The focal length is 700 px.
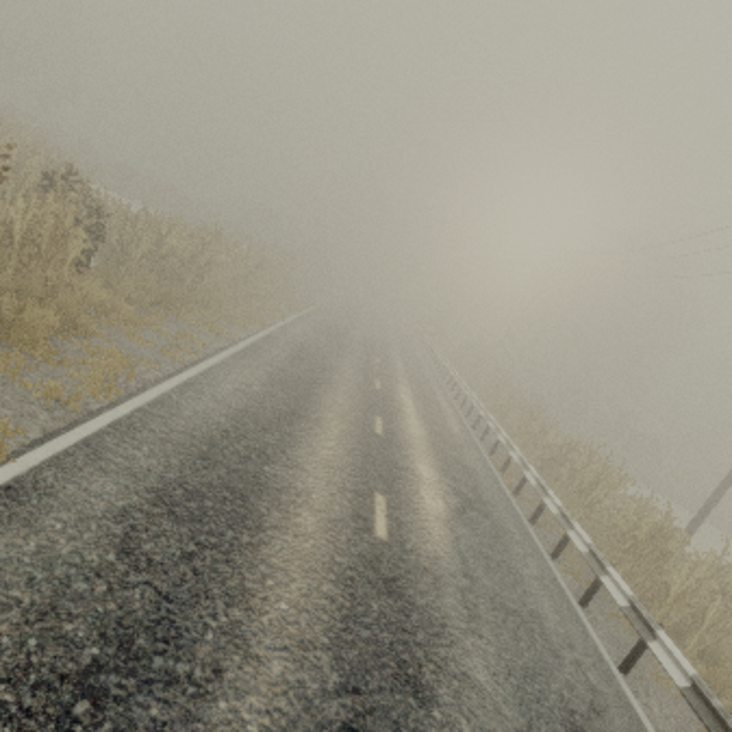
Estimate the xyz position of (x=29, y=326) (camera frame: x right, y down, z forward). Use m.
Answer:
(-4.52, -0.49, 9.16)

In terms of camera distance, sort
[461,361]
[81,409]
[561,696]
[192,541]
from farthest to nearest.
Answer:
1. [461,361]
2. [81,409]
3. [561,696]
4. [192,541]

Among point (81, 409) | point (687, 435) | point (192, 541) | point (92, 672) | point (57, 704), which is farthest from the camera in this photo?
point (687, 435)

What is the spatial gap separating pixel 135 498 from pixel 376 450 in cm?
703

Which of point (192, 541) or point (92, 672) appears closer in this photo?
point (92, 672)

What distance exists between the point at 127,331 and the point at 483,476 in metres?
8.86

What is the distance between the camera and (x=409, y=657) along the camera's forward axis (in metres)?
6.12

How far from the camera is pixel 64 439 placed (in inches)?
271

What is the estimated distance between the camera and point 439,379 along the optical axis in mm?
34808

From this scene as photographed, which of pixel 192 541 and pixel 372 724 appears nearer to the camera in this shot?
pixel 372 724

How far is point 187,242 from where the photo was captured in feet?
67.0

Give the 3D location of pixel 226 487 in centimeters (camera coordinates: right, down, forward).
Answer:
(-159, 141, 770)

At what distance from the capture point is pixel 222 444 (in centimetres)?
903

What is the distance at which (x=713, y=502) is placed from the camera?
20478 mm

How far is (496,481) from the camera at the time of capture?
17126 mm

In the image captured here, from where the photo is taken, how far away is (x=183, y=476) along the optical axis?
740 cm

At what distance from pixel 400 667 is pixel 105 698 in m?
2.84

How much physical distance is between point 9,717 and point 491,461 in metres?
17.9

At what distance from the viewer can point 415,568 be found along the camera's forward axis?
8.33 m

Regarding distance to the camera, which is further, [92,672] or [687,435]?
[687,435]
